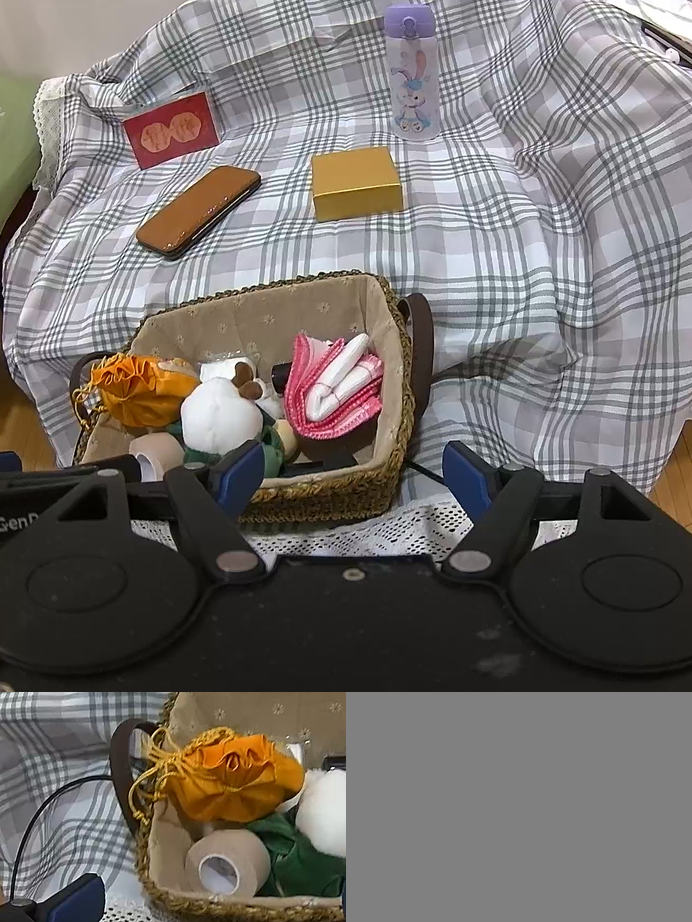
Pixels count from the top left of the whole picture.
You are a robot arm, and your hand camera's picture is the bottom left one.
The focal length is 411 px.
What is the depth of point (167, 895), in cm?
19.5
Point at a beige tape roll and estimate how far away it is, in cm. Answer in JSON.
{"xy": [227, 862], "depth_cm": 23.7}
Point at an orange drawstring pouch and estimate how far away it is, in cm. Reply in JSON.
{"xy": [237, 777], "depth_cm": 20.9}
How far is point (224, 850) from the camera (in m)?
0.237
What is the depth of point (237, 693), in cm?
30.5
